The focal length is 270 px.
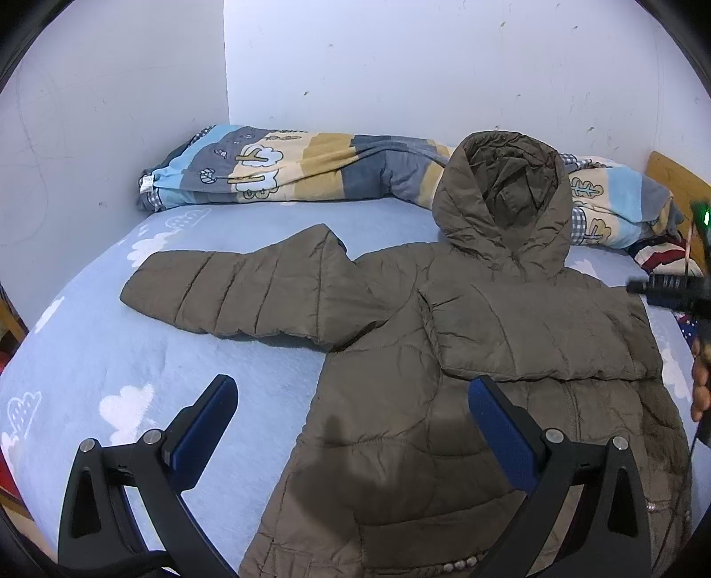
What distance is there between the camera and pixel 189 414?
0.075 m

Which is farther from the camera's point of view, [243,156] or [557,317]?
[243,156]

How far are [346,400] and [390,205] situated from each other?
1.605ft

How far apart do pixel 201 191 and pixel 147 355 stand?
47.3 centimetres

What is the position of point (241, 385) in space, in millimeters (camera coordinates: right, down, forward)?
(-116, 90, 256)

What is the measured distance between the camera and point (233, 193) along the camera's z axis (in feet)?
1.920

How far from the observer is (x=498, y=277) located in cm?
35.5

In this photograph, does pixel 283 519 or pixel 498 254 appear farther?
pixel 498 254

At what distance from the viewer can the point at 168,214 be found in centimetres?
59.6

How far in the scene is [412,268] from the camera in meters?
0.372

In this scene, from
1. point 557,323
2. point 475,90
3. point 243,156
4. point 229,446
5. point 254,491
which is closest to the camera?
point 254,491

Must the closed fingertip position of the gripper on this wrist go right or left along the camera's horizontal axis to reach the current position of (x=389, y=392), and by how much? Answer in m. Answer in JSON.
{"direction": "right", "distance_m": 0.030}

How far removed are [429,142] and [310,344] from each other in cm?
66.1

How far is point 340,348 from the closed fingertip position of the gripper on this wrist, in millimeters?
139

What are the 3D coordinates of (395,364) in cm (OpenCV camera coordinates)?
(3.7, 6.0, 24.2)

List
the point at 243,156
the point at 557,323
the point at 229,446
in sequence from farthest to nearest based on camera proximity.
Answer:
the point at 243,156 > the point at 557,323 > the point at 229,446

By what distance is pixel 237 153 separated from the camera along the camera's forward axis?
60.2 centimetres

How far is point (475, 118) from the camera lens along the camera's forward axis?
770 millimetres

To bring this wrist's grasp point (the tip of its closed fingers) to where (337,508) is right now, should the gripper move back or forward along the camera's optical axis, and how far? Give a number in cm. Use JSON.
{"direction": "forward", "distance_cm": 1.9}

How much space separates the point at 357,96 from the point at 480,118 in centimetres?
45.7

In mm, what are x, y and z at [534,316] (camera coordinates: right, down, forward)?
(204, 21, 262)

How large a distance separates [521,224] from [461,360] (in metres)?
0.394

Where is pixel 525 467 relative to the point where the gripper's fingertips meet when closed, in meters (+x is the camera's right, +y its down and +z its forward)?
(0.051, 0.015, -0.073)

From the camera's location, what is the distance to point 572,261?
1.524 feet

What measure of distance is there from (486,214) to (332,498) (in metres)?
0.424

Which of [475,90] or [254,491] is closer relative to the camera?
[254,491]

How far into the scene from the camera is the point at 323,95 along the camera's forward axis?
32.24 inches
